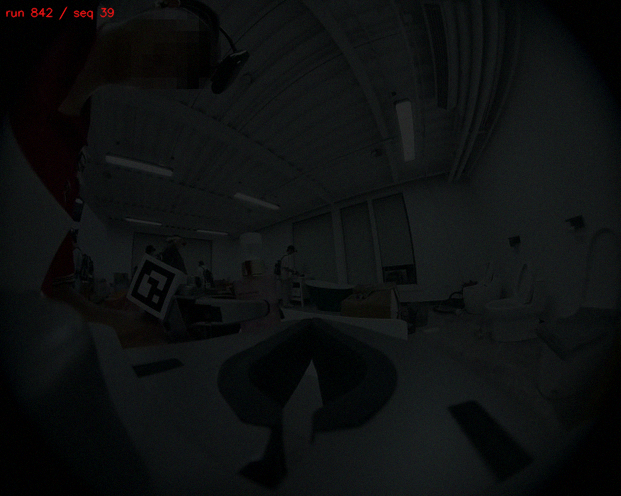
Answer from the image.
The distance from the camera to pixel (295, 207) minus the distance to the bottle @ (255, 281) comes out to 4.26m.
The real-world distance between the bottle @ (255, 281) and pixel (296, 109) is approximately 2.21m.
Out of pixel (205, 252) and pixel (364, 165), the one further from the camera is pixel (205, 252).
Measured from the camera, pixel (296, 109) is 1.47m away.
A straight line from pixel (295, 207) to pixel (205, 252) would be 3.79m long.
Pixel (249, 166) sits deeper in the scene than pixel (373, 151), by 0.63m.
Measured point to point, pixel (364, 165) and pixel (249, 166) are 2.27m apart.
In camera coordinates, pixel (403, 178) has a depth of 2.80m.
